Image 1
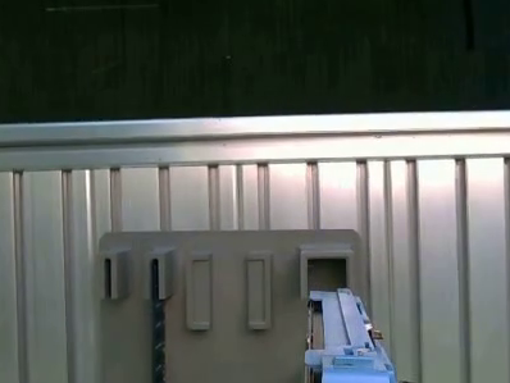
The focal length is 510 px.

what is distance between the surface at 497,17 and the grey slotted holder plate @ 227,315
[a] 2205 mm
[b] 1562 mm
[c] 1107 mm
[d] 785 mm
[c] 1107 mm
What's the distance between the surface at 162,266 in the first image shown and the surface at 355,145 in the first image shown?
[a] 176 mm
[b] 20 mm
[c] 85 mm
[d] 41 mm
[a] 176 mm
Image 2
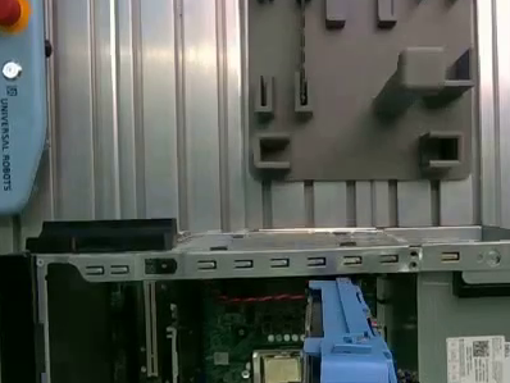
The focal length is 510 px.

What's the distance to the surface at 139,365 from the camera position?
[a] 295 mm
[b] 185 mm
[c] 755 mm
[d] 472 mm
[d] 472 mm
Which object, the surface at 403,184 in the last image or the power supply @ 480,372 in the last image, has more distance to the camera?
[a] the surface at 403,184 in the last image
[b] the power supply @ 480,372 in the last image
[a] the surface at 403,184 in the last image
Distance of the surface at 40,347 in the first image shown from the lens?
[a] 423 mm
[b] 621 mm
[a] 423 mm
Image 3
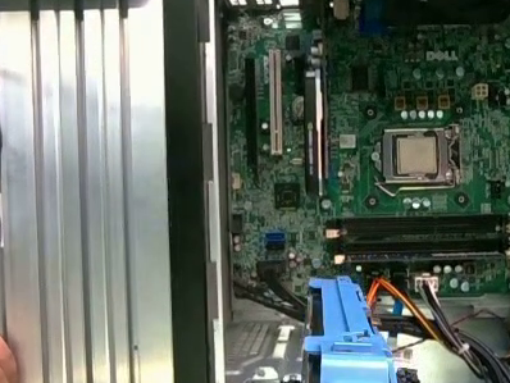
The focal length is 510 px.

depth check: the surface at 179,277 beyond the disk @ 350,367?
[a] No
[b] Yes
[b] Yes
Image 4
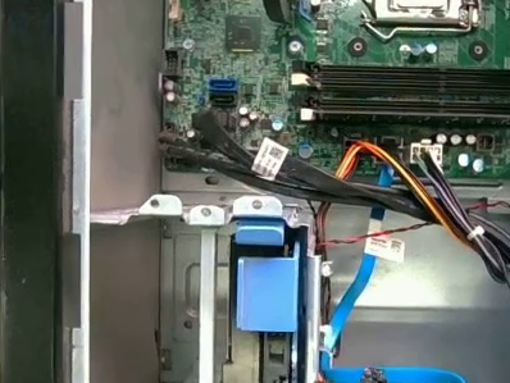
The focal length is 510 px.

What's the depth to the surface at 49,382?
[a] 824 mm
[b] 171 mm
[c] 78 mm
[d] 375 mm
[b] 171 mm
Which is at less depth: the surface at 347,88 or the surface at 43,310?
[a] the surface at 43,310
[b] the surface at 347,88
[a] the surface at 43,310
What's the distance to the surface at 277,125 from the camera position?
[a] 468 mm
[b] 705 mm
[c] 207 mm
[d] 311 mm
[d] 311 mm
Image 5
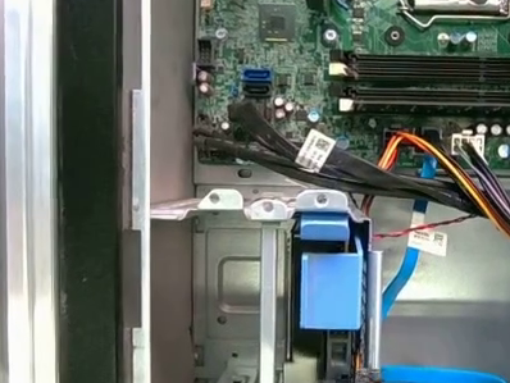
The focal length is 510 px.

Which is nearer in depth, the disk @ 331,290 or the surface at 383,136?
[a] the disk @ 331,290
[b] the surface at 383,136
[a] the disk @ 331,290
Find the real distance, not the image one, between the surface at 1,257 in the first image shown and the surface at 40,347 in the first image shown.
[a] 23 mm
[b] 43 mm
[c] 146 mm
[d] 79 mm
[d] 79 mm
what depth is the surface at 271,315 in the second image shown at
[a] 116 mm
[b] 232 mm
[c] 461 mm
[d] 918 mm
[c] 461 mm
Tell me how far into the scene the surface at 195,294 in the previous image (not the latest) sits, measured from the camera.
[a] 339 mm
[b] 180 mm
[a] 339 mm
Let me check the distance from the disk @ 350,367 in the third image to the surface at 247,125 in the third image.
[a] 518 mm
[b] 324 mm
[b] 324 mm
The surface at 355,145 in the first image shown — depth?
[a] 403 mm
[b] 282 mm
[a] 403 mm
